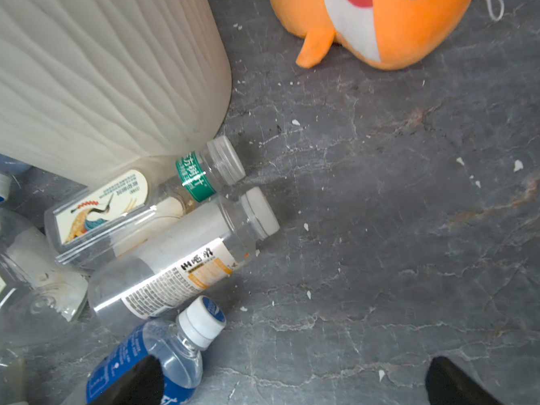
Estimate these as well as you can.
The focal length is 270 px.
Splitting the image down the middle and listing items per half, on which half's list, right or left, does the blue-capped bottle at (172, 341) not appear?
[a] right
[b] left
Answer: a
If only the right half of the picture were kept, would the orange plush shark be cropped out?
[a] yes
[b] no
Answer: b
If you stuck a marker halfway between the white-labelled bottle at (164, 274) and the orange plush shark, which side of the marker would the orange plush shark be on, left or right?
[a] right
[b] left
Answer: a
If you slide a sheet of paper up over the printed photo from its bottom edge, which of the orange plush shark or the white-labelled bottle at (164, 274) gets hidden first?
[a] the orange plush shark
[b] the white-labelled bottle
Answer: b
